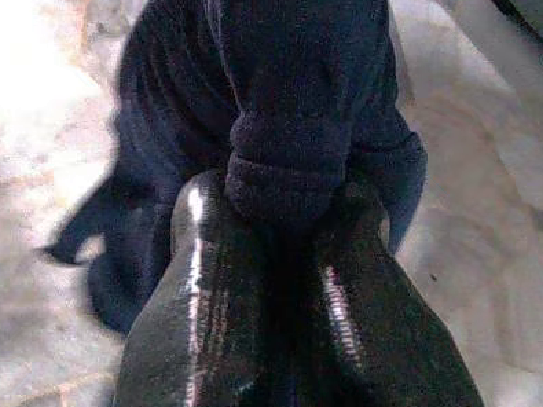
What's nearer the camera in this picture, point x=359, y=281 or point x=407, y=160? Answer in JSON. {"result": "point x=359, y=281"}
Report the depth value at point x=29, y=178. Answer in millimetres. Answer in JSON. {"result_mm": 821}
How far do you reckon point x=212, y=191 is from point x=51, y=129, in millimetres? Answer in JSON. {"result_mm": 869}
Estimate the distance between the camera and point x=51, y=129. Answer in millimetres. Answer in JSON. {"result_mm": 868}
How far does point x=212, y=191 lie from the point of view of this shot, in millimetres? Answer in JSON. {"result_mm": 79}
Depth estimate for point x=51, y=376, please. Answer in millimetres. Answer in JSON. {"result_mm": 698}
How much is the distance from point x=29, y=178 to point x=208, y=88, in millimetres? Answer in JSON. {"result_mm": 801}
